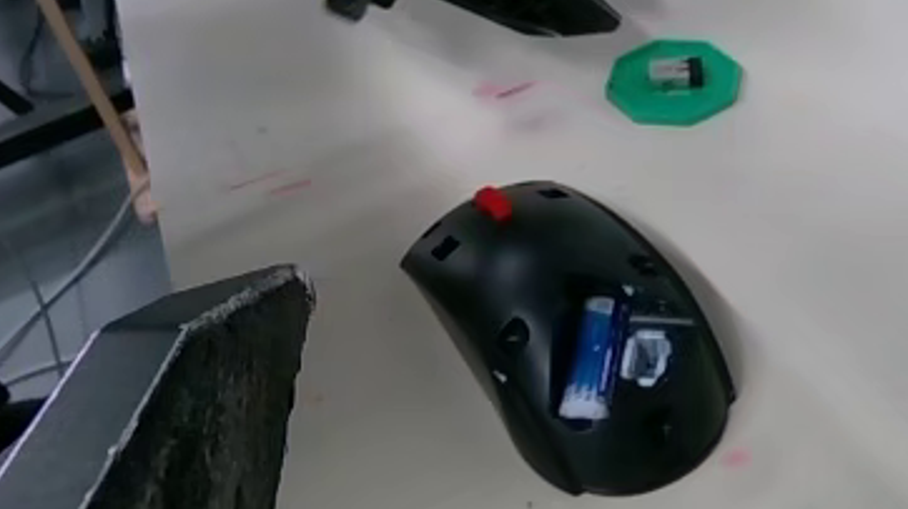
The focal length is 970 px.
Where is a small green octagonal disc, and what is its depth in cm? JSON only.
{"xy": [648, 104], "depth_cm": 34.1}
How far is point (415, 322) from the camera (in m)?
0.29
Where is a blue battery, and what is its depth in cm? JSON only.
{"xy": [588, 392], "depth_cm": 24.2}
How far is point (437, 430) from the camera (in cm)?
26.4
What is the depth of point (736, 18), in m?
0.38
